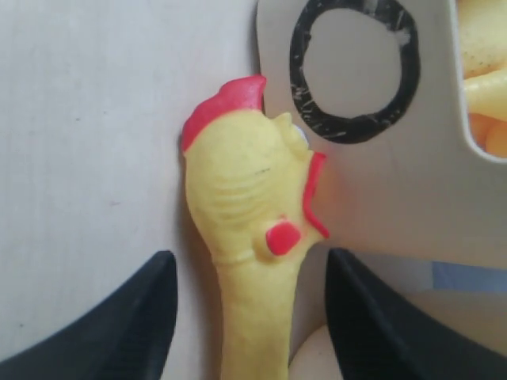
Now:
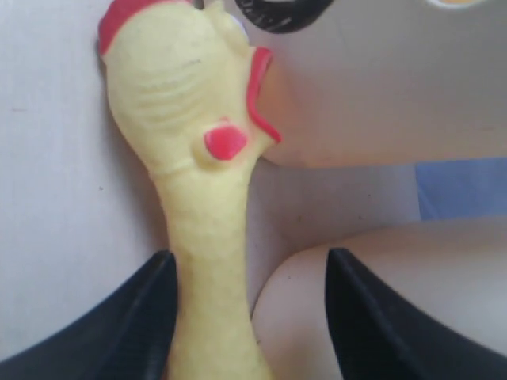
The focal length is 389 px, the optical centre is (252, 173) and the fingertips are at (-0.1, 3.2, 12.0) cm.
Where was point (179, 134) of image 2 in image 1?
[244, 229]
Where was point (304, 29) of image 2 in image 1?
[358, 144]
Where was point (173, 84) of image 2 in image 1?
[245, 188]
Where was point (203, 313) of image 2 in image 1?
out of view
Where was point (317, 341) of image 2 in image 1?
out of view
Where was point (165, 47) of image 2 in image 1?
[241, 156]
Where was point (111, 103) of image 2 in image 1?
[188, 195]
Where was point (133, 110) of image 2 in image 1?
[208, 207]
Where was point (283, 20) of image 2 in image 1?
[339, 132]
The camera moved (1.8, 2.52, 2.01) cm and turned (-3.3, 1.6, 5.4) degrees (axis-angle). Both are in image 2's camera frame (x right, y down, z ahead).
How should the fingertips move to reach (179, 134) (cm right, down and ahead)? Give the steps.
Match in image 1: (244, 229)
Lens distortion: small
Without the rotation = (244, 229) rotated by (3.3, -1.6, -5.4) degrees = (237, 207)
Parallax in y = 207 − 134 = 73 px
Pixels from centre = 207 − 173 = 34 px
Depth = (focal length × move down − pixels from centre × move ahead) / parallax = (389 × 2.52 − 34 × 2.01) / 73 = (980.28 − 68.34) / 73 = 911.94 / 73 = 12.5 cm
Right of the camera = (x − centre x) × depth / focal length = (179 − 252) × 12.5 / 389 = -2.3 cm
Down from the camera = (y − centre y) × depth / focal length = (134 − 173) × 12.5 / 389 = -1.3 cm
Offset = (right, down, depth) − fingertips = (-2.3, -1.3, 12.5) − (-0.1, 3.2, 12.0) = (-2.2, -4.5, 0.5) cm
Between the fingers? no
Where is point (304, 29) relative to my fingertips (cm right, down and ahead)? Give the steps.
Match in image 1: (358, 144)
Lens distortion: small
Without the rotation = (358, 144) rotated by (3.3, -1.6, -5.4) degrees = (343, 112)
Parallax in y = 112 − 29 = 83 px
Pixels from centre = 112 − 173 = -61 px
Depth = (focal length × move down − pixels from centre × move ahead) / parallax = (389 × 2.52 − (-61) × 2.01) / 83 = (980.28 − (-122.61)) / 83 = 1102.89 / 83 = 13.3 cm
Right of the camera = (x − centre x) × depth / focal length = (304 − 252) × 13.3 / 389 = 1.8 cm
Down from the camera = (y − centre y) × depth / focal length = (29 − 173) × 13.3 / 389 = -4.9 cm
Offset = (right, down, depth) − fingertips = (1.8, -4.9, 13.3) − (-0.1, 3.2, 12.0) = (1.9, -8.1, 1.3) cm
Between the fingers? no
